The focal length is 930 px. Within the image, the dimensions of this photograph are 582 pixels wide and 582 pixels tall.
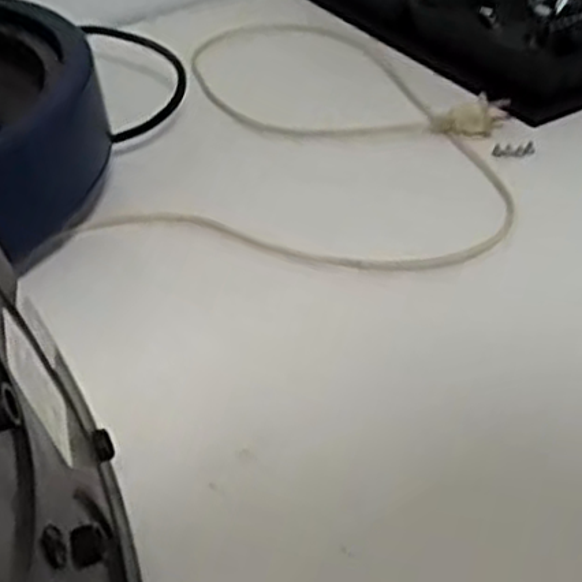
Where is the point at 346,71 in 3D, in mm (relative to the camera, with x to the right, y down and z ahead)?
(46, -184, 776)

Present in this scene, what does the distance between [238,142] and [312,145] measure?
0.179 ft

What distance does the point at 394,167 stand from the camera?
67.1cm

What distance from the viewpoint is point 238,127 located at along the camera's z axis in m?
0.681

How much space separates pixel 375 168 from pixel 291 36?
0.665 feet

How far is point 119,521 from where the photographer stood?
359 millimetres

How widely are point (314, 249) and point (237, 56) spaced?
0.194 m

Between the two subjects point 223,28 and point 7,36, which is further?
point 223,28

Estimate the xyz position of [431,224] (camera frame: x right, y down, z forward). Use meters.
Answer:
(0.106, -0.050, 0.696)

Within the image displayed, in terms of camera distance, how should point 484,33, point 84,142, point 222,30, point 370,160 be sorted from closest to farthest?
1. point 84,142
2. point 370,160
3. point 484,33
4. point 222,30

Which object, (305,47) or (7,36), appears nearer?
(7,36)

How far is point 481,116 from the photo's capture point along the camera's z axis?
0.638m

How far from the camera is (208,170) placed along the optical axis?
0.702m

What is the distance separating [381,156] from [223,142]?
11.7 centimetres

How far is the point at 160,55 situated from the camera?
0.731 meters

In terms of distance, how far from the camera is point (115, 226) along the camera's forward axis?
0.580 meters

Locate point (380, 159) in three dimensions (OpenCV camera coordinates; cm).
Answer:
(6.5, -9.5, 66.8)

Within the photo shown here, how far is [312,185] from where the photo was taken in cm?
69.6

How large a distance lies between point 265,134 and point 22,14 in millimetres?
182

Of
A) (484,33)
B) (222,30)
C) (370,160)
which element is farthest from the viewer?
(222,30)

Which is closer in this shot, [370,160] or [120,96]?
[370,160]

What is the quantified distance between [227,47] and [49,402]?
0.539 m

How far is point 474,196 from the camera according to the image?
67.6 centimetres
